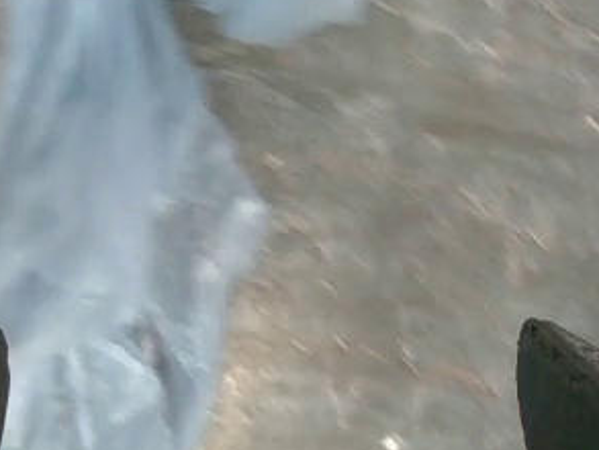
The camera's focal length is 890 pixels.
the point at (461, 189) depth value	11.8 inches
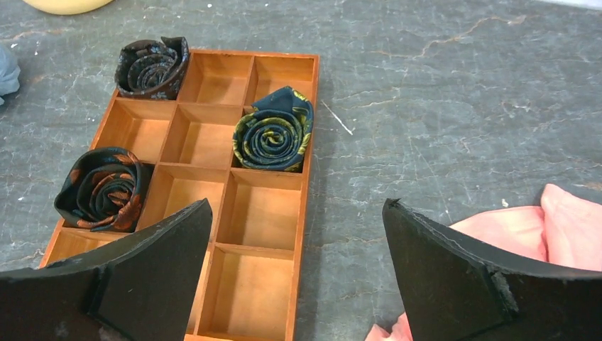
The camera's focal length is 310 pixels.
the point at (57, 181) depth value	15.6 inches
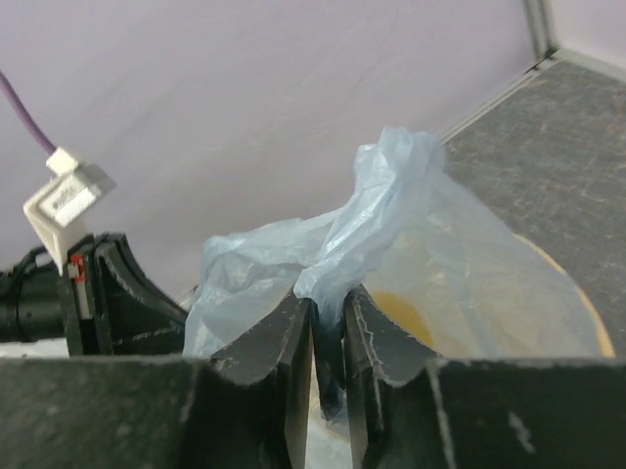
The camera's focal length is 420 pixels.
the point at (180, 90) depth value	24.8 inches
